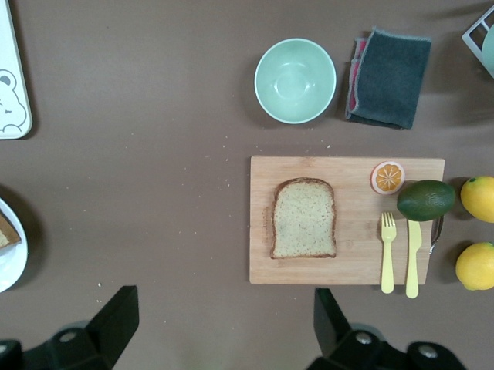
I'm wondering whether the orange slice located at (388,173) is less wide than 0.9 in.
No
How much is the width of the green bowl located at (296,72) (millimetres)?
117 mm
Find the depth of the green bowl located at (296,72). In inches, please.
18.3 in
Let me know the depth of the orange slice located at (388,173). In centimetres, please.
50.0 cm
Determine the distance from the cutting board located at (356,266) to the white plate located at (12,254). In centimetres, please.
62.5 cm
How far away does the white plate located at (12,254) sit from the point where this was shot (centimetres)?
53.5 cm
